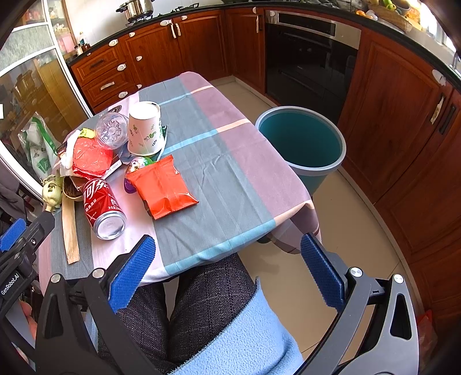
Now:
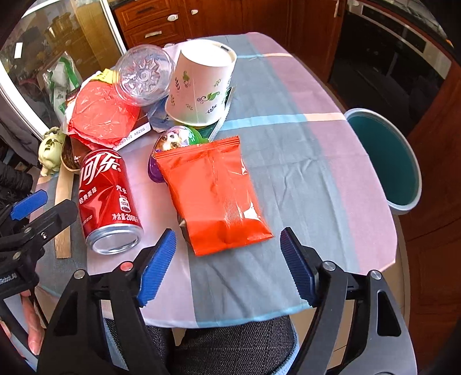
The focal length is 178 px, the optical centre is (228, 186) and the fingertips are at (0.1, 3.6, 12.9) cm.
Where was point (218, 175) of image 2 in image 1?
[161, 178]
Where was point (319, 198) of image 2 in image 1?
[227, 176]
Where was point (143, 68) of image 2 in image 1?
[111, 126]
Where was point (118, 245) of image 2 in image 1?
[113, 230]
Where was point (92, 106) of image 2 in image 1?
[84, 153]
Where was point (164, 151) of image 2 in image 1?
[131, 172]
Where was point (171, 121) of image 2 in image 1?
[133, 156]
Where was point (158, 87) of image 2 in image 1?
[121, 136]
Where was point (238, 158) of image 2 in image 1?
[172, 166]
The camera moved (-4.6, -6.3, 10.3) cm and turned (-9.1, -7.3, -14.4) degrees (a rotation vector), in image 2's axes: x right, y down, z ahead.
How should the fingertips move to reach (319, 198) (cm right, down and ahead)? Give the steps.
In image 1: (227, 176)
Lens distortion: too large to triangulate
Depth: about 14.9 cm
Right of the camera: about 8.4 cm
Down from the camera: about 1.0 cm
Offset = (right, down, depth) - fingertips = (8.4, 1.0, 14.9) - (0.1, 3.6, 12.9) = (8.3, -2.6, 2.0) cm
Between the fingers? no
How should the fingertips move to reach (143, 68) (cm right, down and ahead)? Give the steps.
In image 1: (111, 126)
Lens distortion: too large to triangulate
Depth: about 15.7 cm
Right of the camera: about -9.9 cm
Down from the camera: about -13.9 cm
Offset = (right, down, depth) - fingertips = (-9.9, -13.9, 15.7) - (0.1, 3.6, 12.9) = (-10.0, -17.5, 2.8) cm
Between the fingers? no
